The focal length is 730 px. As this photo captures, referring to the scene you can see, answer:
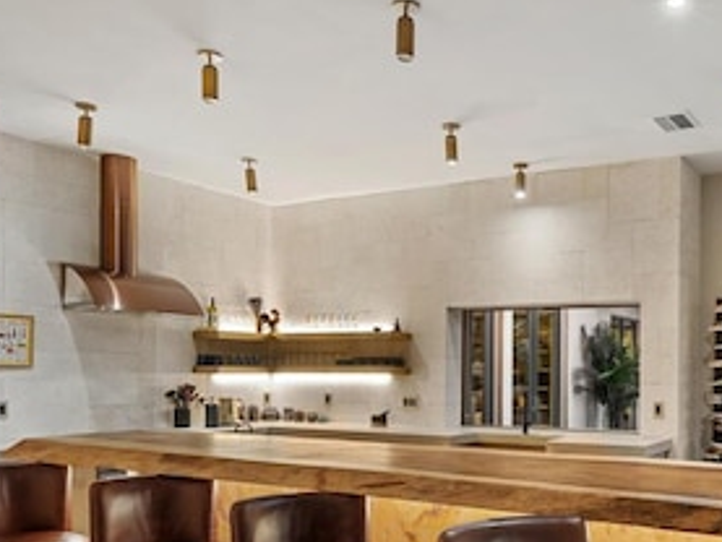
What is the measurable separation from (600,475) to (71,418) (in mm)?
4564

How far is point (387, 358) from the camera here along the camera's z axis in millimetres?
6476

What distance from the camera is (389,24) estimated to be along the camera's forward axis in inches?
140

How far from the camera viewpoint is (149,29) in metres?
3.87

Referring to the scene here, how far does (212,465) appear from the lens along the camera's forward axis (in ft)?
9.41

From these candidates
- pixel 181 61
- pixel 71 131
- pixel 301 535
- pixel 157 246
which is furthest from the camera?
pixel 157 246

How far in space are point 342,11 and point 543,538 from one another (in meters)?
2.57

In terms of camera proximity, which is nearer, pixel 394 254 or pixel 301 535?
pixel 301 535

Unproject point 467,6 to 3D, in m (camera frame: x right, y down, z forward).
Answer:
(0.49, -1.12, 3.32)

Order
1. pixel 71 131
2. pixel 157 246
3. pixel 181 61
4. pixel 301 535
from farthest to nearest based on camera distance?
pixel 157 246
pixel 71 131
pixel 181 61
pixel 301 535

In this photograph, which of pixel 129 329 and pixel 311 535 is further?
pixel 129 329

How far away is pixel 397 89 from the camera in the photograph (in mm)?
4356

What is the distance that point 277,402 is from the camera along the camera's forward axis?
721 centimetres

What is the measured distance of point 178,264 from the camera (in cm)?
671

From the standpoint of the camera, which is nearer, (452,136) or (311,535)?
(311,535)

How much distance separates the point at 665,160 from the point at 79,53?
12.3 ft

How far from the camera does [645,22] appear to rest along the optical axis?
10.8 ft

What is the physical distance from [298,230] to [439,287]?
169cm

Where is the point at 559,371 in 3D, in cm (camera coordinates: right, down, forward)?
(185, 93, 649)

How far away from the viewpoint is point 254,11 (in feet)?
11.7

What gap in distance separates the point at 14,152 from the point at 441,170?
9.80 ft

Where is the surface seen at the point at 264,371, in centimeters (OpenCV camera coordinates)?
(-85, 98, 710)

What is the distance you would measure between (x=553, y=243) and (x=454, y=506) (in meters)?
3.65
